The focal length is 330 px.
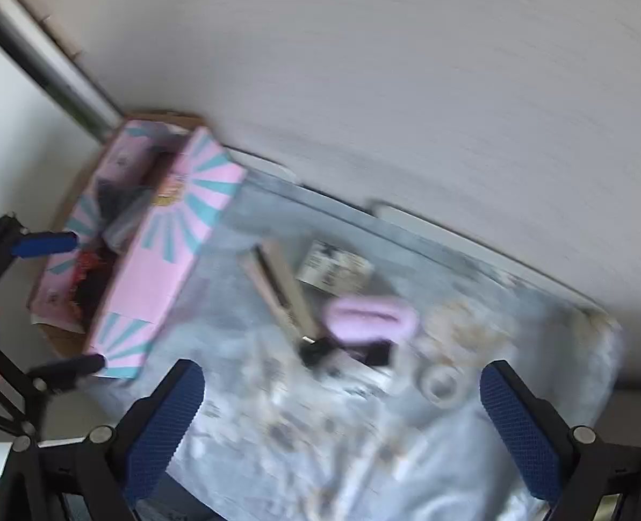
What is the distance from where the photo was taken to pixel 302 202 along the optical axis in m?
0.351

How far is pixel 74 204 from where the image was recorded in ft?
1.133

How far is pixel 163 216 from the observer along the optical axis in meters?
0.310

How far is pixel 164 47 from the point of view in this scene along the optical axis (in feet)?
0.685

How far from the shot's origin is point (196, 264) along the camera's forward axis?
1.183 ft

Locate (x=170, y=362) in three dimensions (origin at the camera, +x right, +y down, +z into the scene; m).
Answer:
(-0.171, 0.114, 0.333)

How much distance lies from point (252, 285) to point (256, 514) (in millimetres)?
248

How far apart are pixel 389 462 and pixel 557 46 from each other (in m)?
0.321

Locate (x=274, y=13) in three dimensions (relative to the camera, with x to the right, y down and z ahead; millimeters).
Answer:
(-26, -128, 135)

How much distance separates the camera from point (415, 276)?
12.12 inches

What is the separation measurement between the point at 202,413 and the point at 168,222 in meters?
0.203

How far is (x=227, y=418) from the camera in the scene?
0.986ft

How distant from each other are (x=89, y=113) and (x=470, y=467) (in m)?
0.623

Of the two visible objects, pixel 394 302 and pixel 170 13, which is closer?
pixel 170 13

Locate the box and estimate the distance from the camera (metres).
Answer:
[161, 273], 0.326 metres

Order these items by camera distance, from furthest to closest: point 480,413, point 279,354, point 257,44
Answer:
point 279,354
point 480,413
point 257,44

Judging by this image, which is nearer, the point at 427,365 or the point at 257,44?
the point at 257,44

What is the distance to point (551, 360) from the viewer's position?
25.1cm
